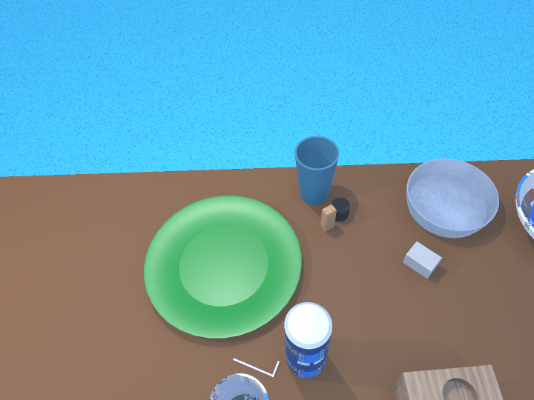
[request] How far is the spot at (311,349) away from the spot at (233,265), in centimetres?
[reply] 23.0 cm
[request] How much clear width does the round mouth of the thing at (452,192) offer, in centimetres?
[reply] 13.4 cm
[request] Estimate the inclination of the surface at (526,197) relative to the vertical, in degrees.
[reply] 38 deg
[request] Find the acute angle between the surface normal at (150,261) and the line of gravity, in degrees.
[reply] 12 deg
